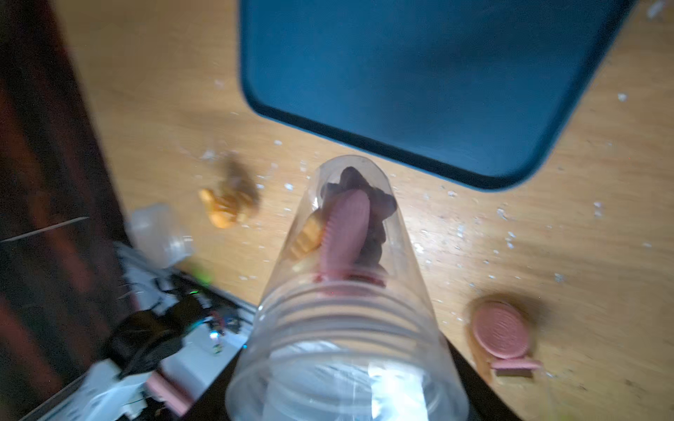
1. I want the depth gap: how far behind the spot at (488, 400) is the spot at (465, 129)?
My estimate is 0.139 meters.
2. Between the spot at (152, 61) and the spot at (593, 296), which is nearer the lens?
The spot at (593, 296), I think.
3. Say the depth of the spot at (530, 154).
I'd estimate 0.189 meters.
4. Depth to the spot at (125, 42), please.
Approximately 0.348 meters.
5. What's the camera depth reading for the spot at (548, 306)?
Around 0.222 meters.
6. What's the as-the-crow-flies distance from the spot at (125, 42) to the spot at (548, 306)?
Around 0.618 meters.
